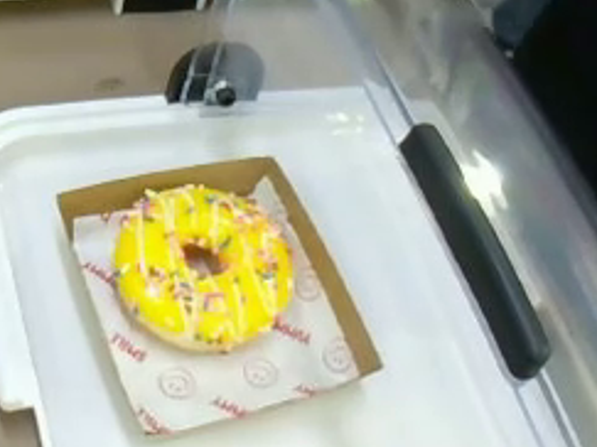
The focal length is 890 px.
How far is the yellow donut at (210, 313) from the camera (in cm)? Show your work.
Actual span ≈ 9.2 cm
Edge pixels: (114, 267), (291, 267)
Apparent span = 291 - 114 = 177 px
Distance from the camera = focal length * actual span / apparent span = 890 * 9.2 / 177 = 46.3 cm
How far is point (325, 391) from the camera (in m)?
0.45
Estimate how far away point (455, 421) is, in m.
0.46
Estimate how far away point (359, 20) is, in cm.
34.9
